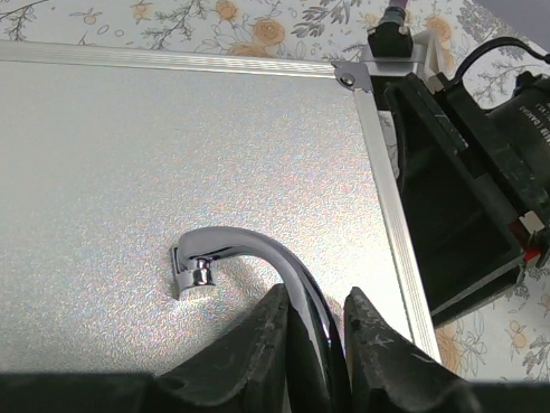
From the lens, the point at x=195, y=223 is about 7 inches away.
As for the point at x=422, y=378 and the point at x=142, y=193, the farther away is the point at x=142, y=193.
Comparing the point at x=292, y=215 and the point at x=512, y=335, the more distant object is the point at x=512, y=335.
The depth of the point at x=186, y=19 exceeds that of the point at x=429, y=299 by 8 inches.
